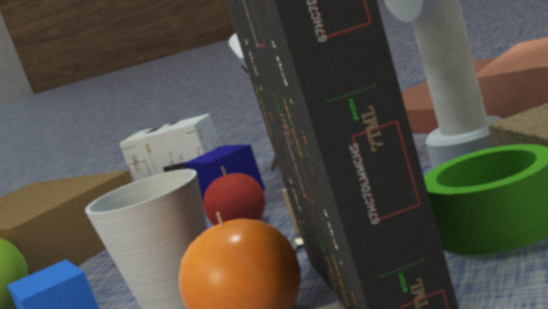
Measure the point at (460, 244) to the cup at (152, 237), straight line.

roughly 0.225 metres

please estimate depth for the block at (54, 300)

roughly 0.645 metres

Is the point at (460, 244) or is the point at (58, 227) the farther one from the camera?

the point at (58, 227)

Of the point at (424, 96) and the cup at (152, 237), which has the smaller depth?

the cup at (152, 237)

Along the viewing direction, how far away is the point at (155, 241)?

roughly 0.571 metres

Please estimate how far the block at (54, 300) lies from the point at (210, 242).

roughly 0.208 metres

What's the distance from my viewpoint to the point at (210, 242)?

roughly 0.506 metres

